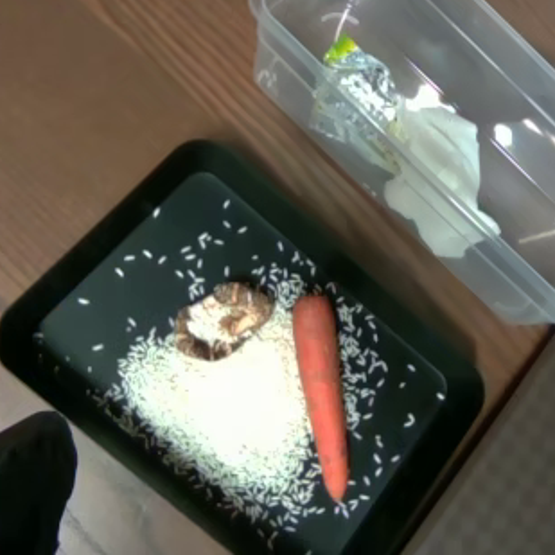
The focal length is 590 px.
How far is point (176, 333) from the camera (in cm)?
38.9
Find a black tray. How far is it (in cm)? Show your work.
Pixel: (65, 333)
Edge pixels: (90, 231), (410, 518)
Size in the image = √((410 - 90)² + (518 - 231)²) = 430 px
Real size ≈ 28.7 cm
Distance from the camera = focal length × real size / size in the image = 590 × 28.7 / 430 = 39.4 cm
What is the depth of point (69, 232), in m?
0.389
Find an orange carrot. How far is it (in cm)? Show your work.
Pixel: (317, 342)
Edge pixels: (310, 298), (336, 499)
Size in the image = √((336 - 310)² + (499 - 298)²) = 203 px
Real size ≈ 13.3 cm
Distance from the camera = focal length × real size / size in the image = 590 × 13.3 / 203 = 38.7 cm
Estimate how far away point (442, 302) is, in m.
0.452
